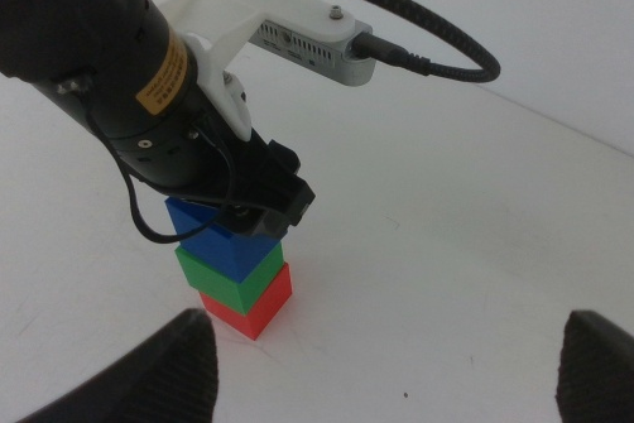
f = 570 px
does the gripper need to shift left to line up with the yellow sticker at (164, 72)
Yes.
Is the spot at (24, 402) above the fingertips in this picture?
No.
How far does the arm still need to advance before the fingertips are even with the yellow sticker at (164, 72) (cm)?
Roughly 11.1 cm ahead of the tips.
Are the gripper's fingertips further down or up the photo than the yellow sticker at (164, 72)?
In the photo, the gripper's fingertips appear further down.
